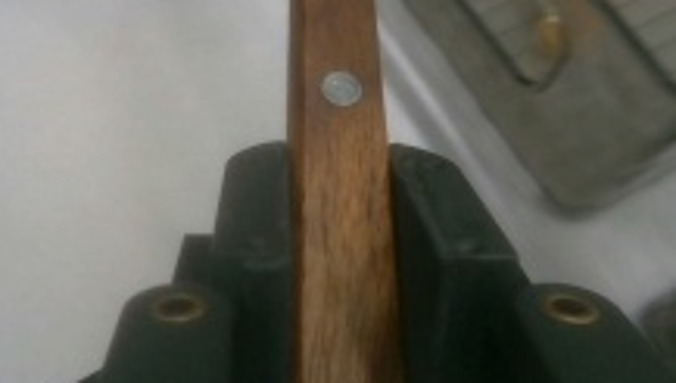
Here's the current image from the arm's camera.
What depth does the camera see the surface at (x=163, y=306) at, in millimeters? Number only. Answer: 63
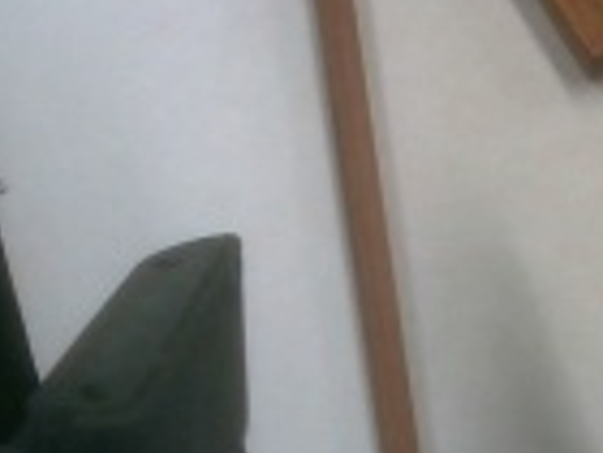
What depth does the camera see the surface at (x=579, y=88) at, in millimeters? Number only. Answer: 158
